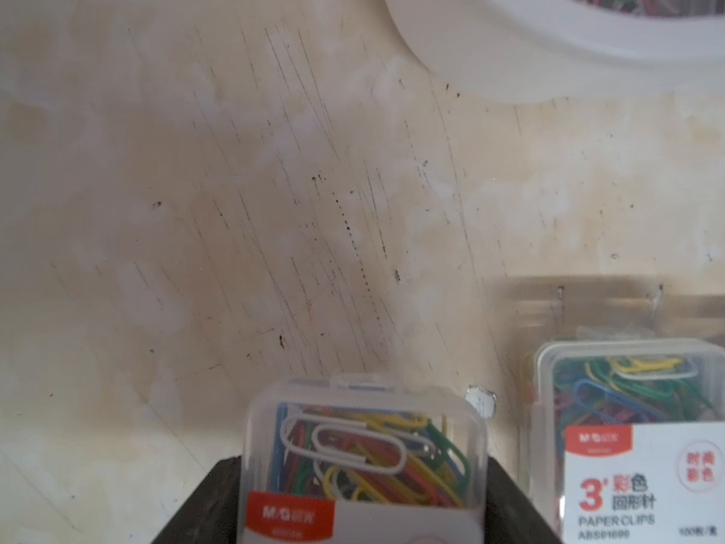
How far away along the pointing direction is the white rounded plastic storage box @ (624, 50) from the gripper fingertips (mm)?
6 millimeters
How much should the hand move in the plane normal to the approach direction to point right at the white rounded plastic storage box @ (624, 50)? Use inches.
Right 1.7 inches; up 3.4 inches
